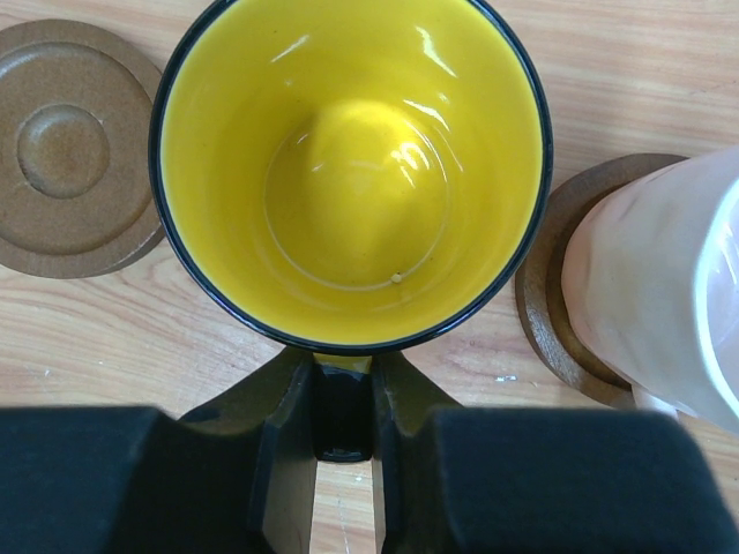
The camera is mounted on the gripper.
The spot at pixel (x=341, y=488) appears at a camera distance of 20 cm.
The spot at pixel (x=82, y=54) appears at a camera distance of 19 cm.
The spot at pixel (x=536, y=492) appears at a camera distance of 3 cm.
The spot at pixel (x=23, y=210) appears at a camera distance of 19 cm.
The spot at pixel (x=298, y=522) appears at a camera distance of 8 cm.
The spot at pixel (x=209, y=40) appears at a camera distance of 10 cm.
